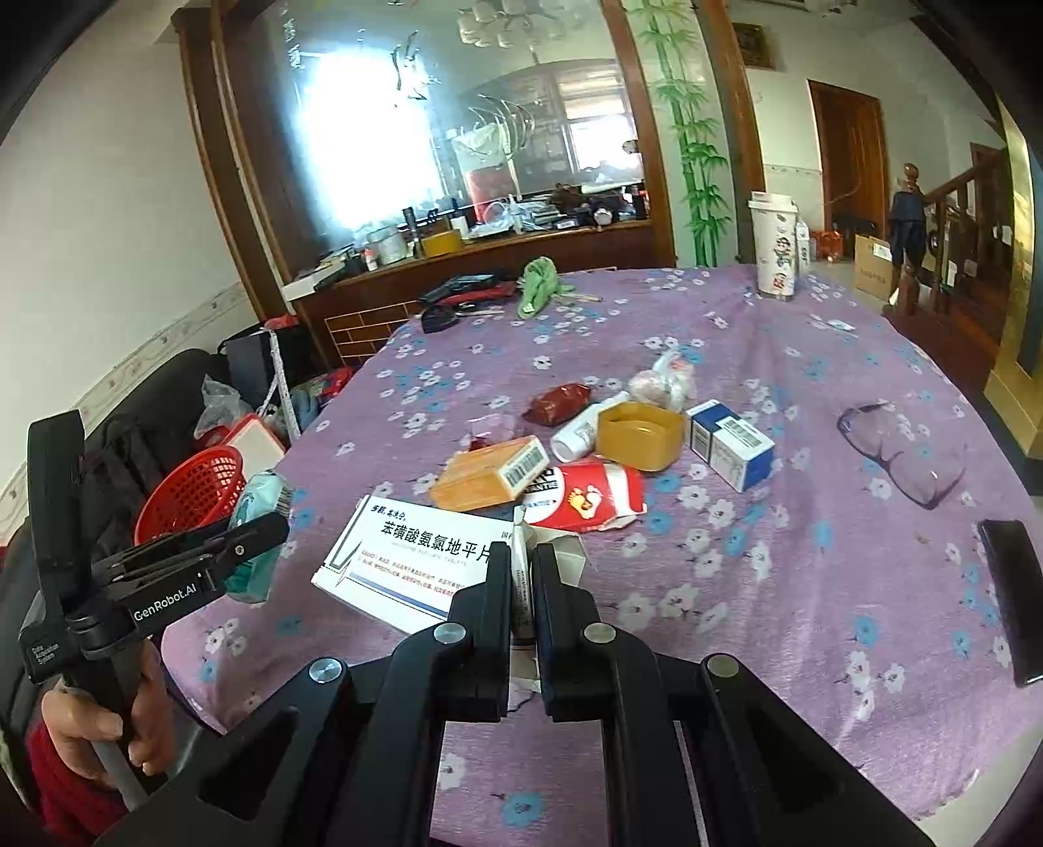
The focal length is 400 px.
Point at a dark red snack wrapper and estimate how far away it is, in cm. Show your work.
Position in the image: (555, 407)
Opposite edges: (530, 420), (590, 389)
Span in the image = sqrt((590 - 530)^2 + (420 - 389)^2) = 68 px
Real span: about 6.8 cm
Distance = focal length * real span / span in the image = 400 * 6.8 / 68 = 40.0 cm
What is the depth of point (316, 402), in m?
1.126
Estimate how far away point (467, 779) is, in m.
0.161
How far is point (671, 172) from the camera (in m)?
0.809
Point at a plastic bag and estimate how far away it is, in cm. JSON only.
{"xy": [222, 404], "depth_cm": 100.8}
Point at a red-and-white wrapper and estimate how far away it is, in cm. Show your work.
Position in the image: (588, 495)
Opposite edges: (521, 504), (642, 489)
Span in the image = sqrt((642 - 521)^2 + (504 - 489)^2) = 122 px
Real span: about 9.1 cm
Distance = focal length * real span / span in the image = 400 * 9.1 / 122 = 29.8 cm
